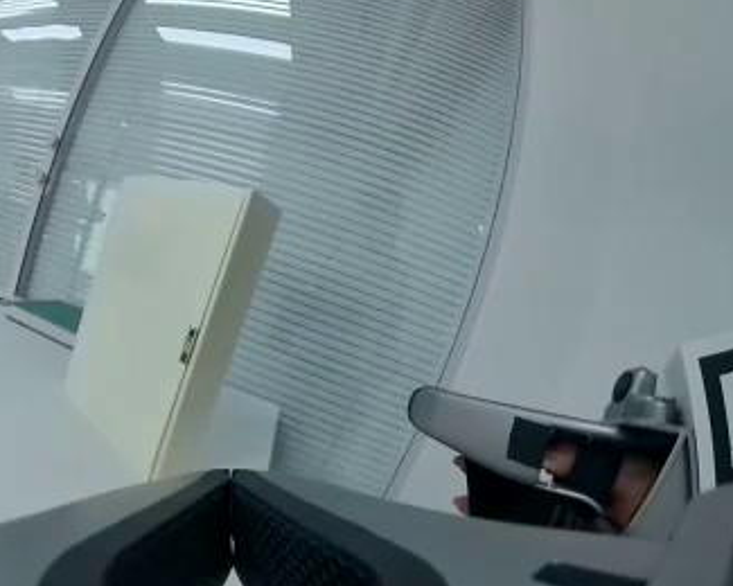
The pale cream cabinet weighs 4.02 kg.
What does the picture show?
It shows a tilted indoor view of a cream cabinet by a glass panel with closed blinds, with dark gripper fingertips and part of a hand holding a grey device in the foreground.
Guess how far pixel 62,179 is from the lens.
59.8 centimeters
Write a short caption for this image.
A hand-held gripper is tilted toward a pale cabinet in front of a window with blinds.
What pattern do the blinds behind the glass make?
Stripes
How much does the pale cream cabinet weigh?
4.02 kg
